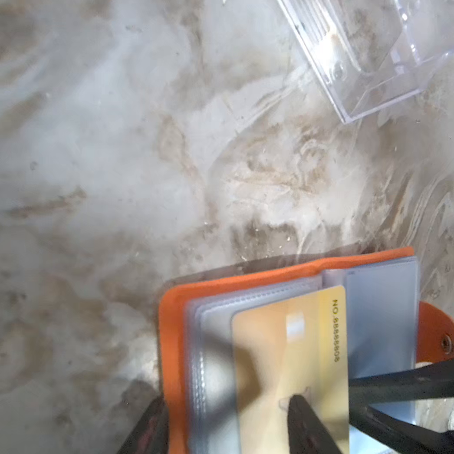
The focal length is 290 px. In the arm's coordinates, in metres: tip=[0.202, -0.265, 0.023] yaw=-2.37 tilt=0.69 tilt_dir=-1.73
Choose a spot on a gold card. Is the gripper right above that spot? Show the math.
Gold card: at (289, 337)
Spot straight below the gripper: (218, 412)
Error right in the picture ≈ 0.029 m
Error up in the picture ≈ 0.020 m
Picture right, in the arm's axes = (cos(yaw), sin(yaw)) = (cos(-2.37), sin(-2.37)) = (-0.717, -0.697)
Picture up, in the arm's axes = (-sin(yaw), cos(yaw)) = (0.697, -0.717)
Move = error right * picture right + error up * picture up = 0.029 * (-0.717, -0.697) + 0.020 * (0.697, -0.717) = (-0.007, -0.035) m
Target = tip + move = (0.202, -0.265) + (-0.007, -0.035) = (0.195, -0.300) m
Distance to move = sqrt((-0.007)^2 + (-0.035)^2) = 0.036 m
Lined up (within 0.02 m)? 0.036 >= 0.02, so no
